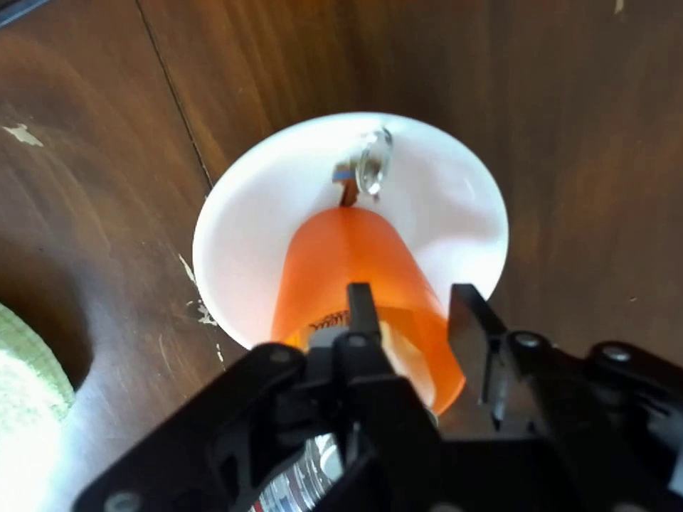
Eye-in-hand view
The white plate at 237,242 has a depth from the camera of 224 millimeters.
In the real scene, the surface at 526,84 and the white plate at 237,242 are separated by 140 millimeters, point to point.
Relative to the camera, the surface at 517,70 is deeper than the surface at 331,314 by 48 millimeters.
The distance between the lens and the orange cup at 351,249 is 202 millimeters.
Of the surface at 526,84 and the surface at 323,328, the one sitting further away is the surface at 526,84.
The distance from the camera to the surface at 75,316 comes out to 270 millimeters.
